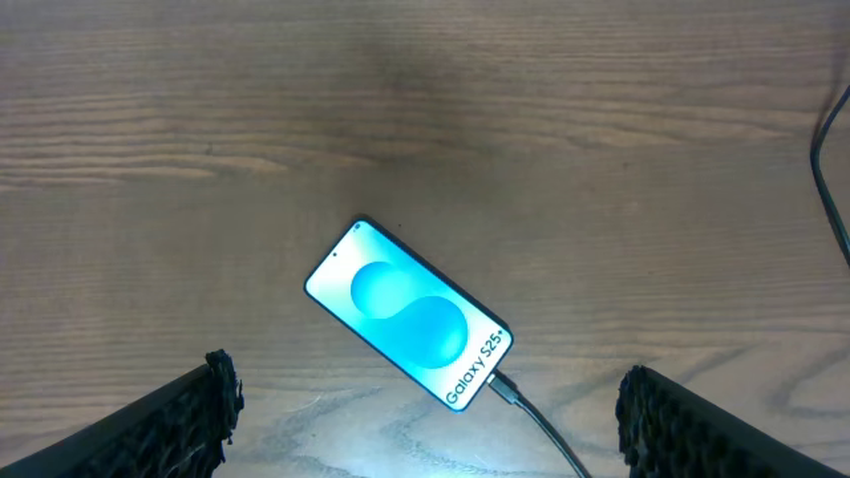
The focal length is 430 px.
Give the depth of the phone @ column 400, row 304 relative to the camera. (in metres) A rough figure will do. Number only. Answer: 0.33
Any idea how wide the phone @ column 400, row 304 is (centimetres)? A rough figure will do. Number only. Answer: 8
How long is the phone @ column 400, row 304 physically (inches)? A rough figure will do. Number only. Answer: 6
